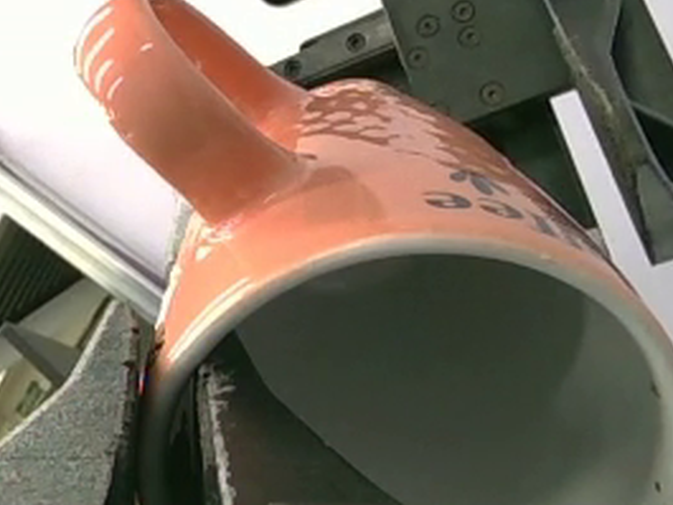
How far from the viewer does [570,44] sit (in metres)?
0.22

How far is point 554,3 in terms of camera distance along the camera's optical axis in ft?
0.78

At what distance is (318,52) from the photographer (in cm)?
29.4

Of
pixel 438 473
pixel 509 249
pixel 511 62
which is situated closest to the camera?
pixel 509 249

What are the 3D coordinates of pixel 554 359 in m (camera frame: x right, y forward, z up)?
(0.032, 0.154, -0.016)

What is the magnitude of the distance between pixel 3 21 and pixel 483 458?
0.76 m

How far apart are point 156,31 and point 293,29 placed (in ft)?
2.12

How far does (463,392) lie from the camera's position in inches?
6.46

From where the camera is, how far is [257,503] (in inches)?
3.19

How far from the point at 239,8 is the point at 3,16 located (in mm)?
215

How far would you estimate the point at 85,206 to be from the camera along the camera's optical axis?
0.85m

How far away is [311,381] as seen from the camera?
167 mm

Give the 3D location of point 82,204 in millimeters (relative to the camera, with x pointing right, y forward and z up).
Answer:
(-223, 853, 42)

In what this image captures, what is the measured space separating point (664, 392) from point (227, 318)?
2.21 inches

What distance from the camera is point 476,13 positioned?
27.4 centimetres

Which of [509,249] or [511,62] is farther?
[511,62]

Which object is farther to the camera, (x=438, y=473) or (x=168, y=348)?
(x=438, y=473)

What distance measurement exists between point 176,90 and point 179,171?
11 mm

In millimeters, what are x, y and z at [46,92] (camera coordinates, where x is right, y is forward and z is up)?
(-248, 825, 137)

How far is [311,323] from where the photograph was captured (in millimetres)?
168

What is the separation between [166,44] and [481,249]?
0.04 meters

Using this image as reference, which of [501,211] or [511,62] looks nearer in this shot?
[501,211]

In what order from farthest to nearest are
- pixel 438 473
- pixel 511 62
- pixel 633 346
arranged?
pixel 511 62, pixel 438 473, pixel 633 346
